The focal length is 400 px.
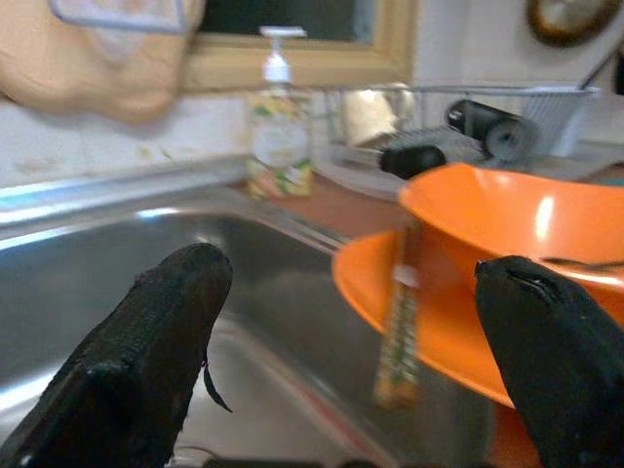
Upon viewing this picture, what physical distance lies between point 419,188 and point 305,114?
20.9 centimetres

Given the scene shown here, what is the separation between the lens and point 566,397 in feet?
0.214

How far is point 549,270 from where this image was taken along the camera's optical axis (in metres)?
0.079

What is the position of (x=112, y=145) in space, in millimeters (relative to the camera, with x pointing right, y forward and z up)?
(-232, 446, 103)

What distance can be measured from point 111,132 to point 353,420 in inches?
15.59

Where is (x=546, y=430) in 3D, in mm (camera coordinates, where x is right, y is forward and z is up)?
(42, 71, -35)

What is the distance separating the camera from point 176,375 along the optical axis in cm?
7.1

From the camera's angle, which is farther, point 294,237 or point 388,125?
point 388,125

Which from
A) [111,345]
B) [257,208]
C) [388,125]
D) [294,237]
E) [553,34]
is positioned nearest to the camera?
[111,345]

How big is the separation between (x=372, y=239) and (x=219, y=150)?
1.092 feet

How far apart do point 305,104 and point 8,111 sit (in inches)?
11.59

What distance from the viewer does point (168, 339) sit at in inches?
2.65

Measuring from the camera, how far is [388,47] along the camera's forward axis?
722 mm

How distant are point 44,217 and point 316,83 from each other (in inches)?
16.18

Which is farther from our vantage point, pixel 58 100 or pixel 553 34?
pixel 553 34

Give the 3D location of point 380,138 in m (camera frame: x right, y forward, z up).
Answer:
(0.089, 0.543, 0.134)

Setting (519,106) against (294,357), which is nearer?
(294,357)

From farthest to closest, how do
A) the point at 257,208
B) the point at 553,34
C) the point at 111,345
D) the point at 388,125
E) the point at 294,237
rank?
the point at 553,34 > the point at 388,125 > the point at 257,208 > the point at 294,237 > the point at 111,345

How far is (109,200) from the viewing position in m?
0.421

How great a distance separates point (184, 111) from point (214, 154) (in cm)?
6.7

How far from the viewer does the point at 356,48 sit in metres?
0.694

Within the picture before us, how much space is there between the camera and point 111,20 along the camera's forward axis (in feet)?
1.209

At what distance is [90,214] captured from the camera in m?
0.405
